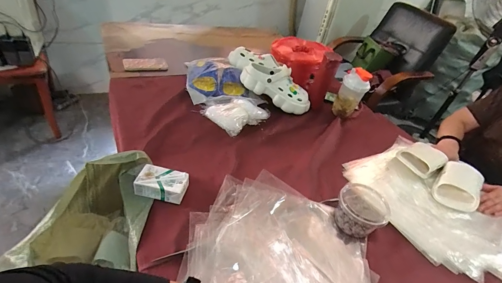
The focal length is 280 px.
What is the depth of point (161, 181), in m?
0.639
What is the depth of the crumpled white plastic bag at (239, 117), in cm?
92.5
